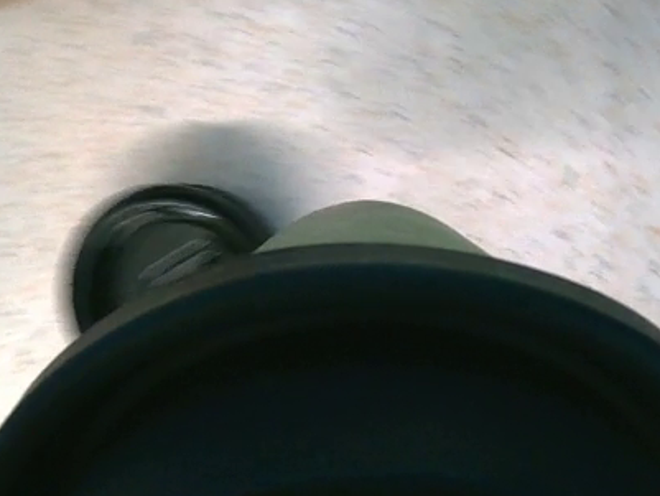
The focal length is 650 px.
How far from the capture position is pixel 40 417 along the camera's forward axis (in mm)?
62

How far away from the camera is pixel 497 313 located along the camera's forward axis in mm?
58

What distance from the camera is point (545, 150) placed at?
0.922ft

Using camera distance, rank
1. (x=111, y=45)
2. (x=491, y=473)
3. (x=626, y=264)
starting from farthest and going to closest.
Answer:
(x=111, y=45)
(x=626, y=264)
(x=491, y=473)

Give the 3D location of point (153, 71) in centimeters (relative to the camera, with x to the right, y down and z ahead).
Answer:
(-8.1, -8.1, 30.4)

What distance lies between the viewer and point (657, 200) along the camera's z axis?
276mm

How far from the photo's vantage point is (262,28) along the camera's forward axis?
29.5 centimetres

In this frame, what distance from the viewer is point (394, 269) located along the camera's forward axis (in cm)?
5.6

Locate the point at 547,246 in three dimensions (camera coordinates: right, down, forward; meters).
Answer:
(0.098, -0.001, 0.284)

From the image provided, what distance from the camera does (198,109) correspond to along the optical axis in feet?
0.994

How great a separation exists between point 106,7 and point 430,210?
0.578 feet

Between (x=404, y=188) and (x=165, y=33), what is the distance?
13.1cm

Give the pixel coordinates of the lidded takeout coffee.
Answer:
(377, 445)

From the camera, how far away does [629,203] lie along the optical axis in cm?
27.7

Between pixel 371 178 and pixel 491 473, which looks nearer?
pixel 491 473

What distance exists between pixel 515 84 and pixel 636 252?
0.091 metres

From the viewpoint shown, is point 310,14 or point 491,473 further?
point 310,14

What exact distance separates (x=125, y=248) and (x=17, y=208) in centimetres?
8.0
